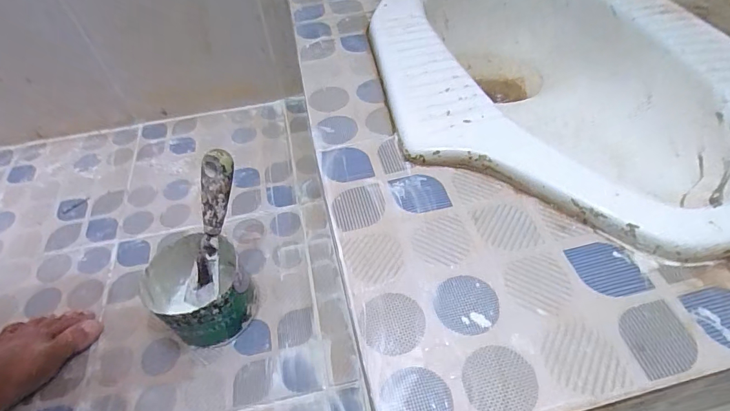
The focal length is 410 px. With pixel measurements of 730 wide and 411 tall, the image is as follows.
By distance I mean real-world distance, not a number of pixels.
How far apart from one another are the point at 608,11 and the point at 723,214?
1.039ft

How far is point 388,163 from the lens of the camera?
348 millimetres

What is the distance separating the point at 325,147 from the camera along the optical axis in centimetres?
37.2

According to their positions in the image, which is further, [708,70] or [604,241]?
[708,70]

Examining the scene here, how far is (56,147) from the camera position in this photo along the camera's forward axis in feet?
2.324

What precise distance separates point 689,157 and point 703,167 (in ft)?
0.055

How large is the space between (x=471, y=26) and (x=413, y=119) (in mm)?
294

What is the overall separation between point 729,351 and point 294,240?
43.6 centimetres

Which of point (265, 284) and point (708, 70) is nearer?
point (708, 70)

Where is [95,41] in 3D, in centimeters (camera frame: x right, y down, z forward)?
(-41.9, -25.5, 63.0)

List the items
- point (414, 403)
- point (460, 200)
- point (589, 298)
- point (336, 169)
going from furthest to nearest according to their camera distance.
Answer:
point (336, 169) → point (460, 200) → point (589, 298) → point (414, 403)

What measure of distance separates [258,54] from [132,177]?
302mm

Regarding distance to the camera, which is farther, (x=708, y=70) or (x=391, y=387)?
(x=708, y=70)

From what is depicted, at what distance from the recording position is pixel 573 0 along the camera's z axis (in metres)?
0.527

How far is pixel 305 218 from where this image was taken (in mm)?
578

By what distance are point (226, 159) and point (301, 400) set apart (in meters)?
0.263

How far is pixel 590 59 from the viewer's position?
501mm

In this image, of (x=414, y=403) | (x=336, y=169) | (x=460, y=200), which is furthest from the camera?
(x=336, y=169)

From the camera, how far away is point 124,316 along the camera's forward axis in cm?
48.5

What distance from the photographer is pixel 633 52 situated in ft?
1.468

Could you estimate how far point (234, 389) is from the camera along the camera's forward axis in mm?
428

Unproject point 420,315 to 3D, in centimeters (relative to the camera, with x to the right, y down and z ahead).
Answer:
(3.6, 7.0, 26.0)

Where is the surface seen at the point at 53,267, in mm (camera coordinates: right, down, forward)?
(-413, 82, 539)
